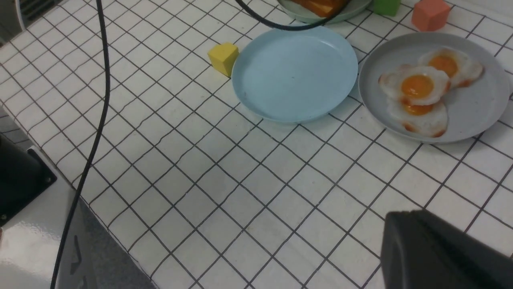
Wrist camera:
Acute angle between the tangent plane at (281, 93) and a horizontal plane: 1 deg
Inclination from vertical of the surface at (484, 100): 87 deg
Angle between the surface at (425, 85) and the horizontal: 7 deg
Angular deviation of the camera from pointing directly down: 33 deg
